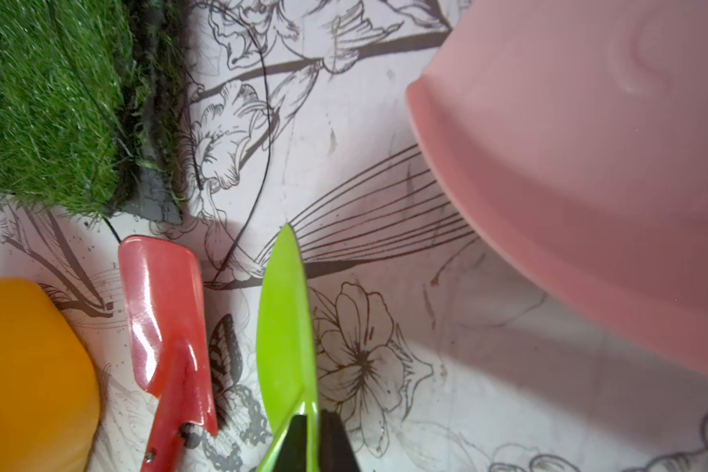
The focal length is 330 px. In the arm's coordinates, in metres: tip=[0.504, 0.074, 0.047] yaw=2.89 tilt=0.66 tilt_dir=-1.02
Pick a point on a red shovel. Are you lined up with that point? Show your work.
Red shovel: at (159, 268)
Going straight down, the gripper lands at: (358, 388)
Offset right in the image ~ -0.098 m
Offset up in the image ~ 0.039 m
Image right, in the arm's axes = (cos(yaw), sin(yaw)) = (cos(2.89), sin(2.89)) = (-0.969, 0.249)
Image up, in the arm's axes = (-sin(yaw), cos(yaw)) = (-0.249, -0.969)
Move = offset right * image right + offset up * image up = -0.098 * (-0.969, 0.249) + 0.039 * (-0.249, -0.969) = (0.085, -0.062) m
Target = tip + move = (0.504, 0.074) + (0.085, -0.062) = (0.589, 0.012) m
Distance to move = sqrt(0.085**2 + (-0.062)**2) = 0.105 m
Lined up (within 0.02 m)? 0.105 >= 0.02, so no
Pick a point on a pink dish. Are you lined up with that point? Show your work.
Pink dish: at (596, 100)
Going straight down, the gripper lands at: (358, 388)
Offset right in the image ~ 0.067 m
Offset up in the image ~ 0.088 m
Image right, in the arm's axes = (cos(yaw), sin(yaw)) = (cos(2.89), sin(2.89)) = (-0.969, 0.249)
Image up, in the arm's axes = (-sin(yaw), cos(yaw)) = (-0.249, -0.969)
Move = offset right * image right + offset up * image up = 0.067 * (-0.969, 0.249) + 0.088 * (-0.249, -0.969) = (-0.087, -0.069) m
Target = tip + move = (0.504, 0.074) + (-0.087, -0.069) = (0.417, 0.005) m
Distance to move = sqrt((-0.087)**2 + (-0.069)**2) = 0.111 m
Lined up (within 0.02 m)? 0.111 >= 0.02, so no
